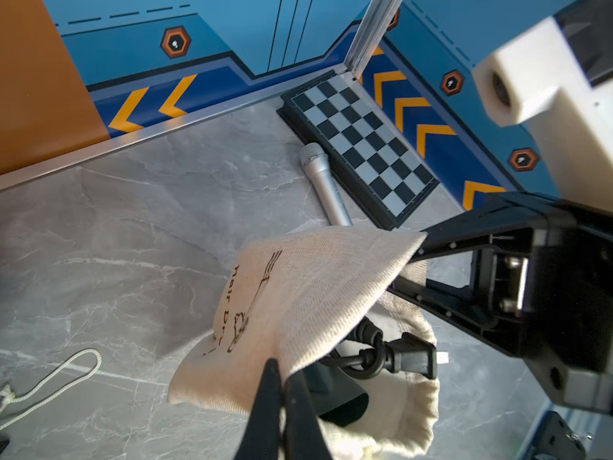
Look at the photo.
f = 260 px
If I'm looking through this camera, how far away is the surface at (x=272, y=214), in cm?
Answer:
around 43.4 centimeters
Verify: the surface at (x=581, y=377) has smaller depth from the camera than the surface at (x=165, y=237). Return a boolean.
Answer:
true
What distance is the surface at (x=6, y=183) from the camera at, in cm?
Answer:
around 32.1 centimeters
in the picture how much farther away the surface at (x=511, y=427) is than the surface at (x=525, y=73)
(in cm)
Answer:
around 33.0 centimeters
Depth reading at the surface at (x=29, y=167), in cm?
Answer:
around 34.1 centimeters
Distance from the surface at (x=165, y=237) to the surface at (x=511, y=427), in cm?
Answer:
around 60.4 centimeters
